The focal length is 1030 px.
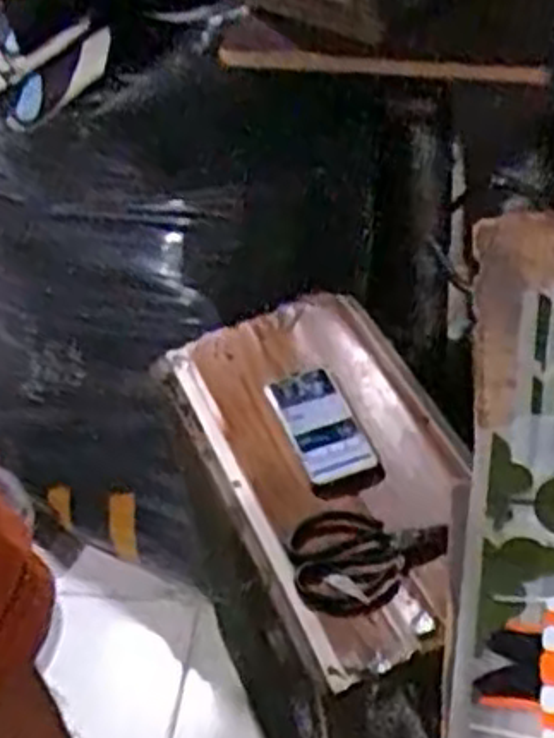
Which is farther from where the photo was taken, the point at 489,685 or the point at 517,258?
the point at 517,258

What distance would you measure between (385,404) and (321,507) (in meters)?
0.14

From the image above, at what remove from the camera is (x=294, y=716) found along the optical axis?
1372 mm

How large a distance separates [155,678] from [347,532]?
0.94 metres

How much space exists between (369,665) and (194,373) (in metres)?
0.42

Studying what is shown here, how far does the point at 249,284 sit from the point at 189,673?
1.951 feet

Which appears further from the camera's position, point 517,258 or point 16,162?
point 16,162

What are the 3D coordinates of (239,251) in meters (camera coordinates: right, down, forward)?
(-0.050, -0.159, 1.423)

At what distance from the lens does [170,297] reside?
1434 millimetres

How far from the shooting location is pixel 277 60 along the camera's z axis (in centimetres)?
120.1

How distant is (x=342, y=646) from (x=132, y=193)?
75.5 cm

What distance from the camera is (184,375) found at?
113.1cm

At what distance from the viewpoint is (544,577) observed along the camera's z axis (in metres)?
0.67

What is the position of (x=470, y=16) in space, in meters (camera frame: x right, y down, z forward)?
(0.242, -0.435, 1.296)

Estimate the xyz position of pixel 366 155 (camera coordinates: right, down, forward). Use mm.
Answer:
(136, -319, 1563)

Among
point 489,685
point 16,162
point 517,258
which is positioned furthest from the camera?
point 16,162

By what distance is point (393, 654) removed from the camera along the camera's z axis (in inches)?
33.14

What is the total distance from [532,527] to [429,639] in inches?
7.99

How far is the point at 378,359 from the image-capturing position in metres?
1.13

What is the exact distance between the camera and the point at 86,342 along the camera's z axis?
1528 millimetres

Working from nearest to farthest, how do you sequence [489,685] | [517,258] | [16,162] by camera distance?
[489,685] → [517,258] → [16,162]

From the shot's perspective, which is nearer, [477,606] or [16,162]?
[477,606]

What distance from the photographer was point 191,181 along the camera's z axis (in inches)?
55.02
